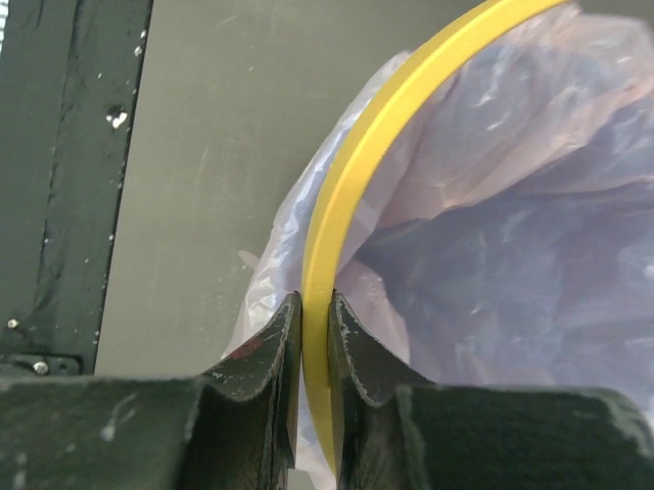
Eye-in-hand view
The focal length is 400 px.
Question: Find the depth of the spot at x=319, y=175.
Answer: 16.3 cm

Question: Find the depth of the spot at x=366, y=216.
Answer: 20.3 cm

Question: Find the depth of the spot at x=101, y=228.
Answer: 39.9 cm

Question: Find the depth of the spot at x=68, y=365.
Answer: 40.8 cm

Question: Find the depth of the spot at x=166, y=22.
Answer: 39.0 cm

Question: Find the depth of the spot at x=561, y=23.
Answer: 18.2 cm

